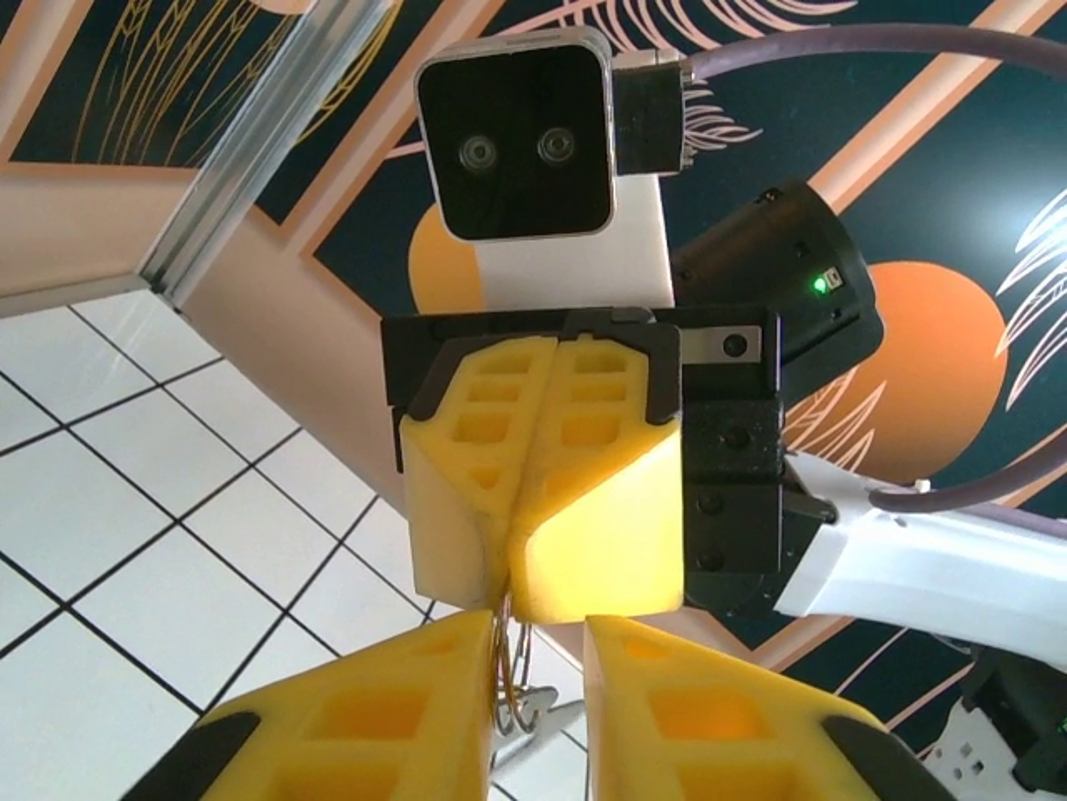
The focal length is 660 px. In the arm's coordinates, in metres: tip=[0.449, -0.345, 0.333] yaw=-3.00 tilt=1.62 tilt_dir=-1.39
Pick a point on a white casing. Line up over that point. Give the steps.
White casing: at (969, 576)
Where the gripper would land: (540, 644)
Offset right in the image: about 0.212 m
Offset up in the image: about 0.157 m
Image right, in the arm's axes = (cos(yaw), sin(yaw)) = (cos(-3.00), sin(-3.00)) = (-0.990, -0.141)
Image up, in the arm's axes = (-sin(yaw), cos(yaw)) = (0.141, -0.990)
Move = offset right * image right + offset up * image up = 0.212 * (-0.990, -0.141) + 0.157 * (0.141, -0.990) = (-0.188, -0.185) m
Target = tip + move = (0.449, -0.345) + (-0.188, -0.185) = (0.261, -0.530) m
Length of the move = sqrt((-0.188)^2 + (-0.185)^2) = 0.264 m
Lined up before the move (within 0.02 m)? 0.264 >= 0.02, so no
